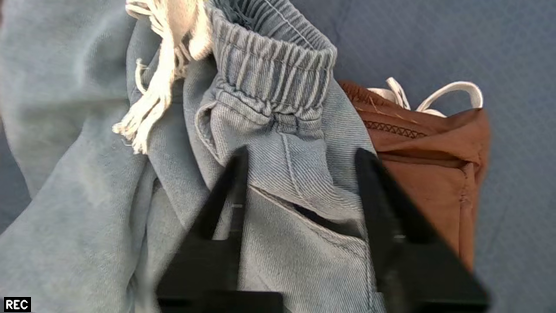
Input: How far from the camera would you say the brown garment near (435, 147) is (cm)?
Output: 16.9
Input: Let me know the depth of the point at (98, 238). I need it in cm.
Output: 20.6
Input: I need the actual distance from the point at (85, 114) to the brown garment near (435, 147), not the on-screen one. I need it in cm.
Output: 25.8
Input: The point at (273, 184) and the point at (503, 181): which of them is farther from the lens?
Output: point at (503, 181)
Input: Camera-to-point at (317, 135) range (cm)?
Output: 14.3
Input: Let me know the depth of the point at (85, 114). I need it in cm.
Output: 22.4
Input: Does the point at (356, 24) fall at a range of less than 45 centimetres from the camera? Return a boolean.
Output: true
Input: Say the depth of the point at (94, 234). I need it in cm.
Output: 20.6
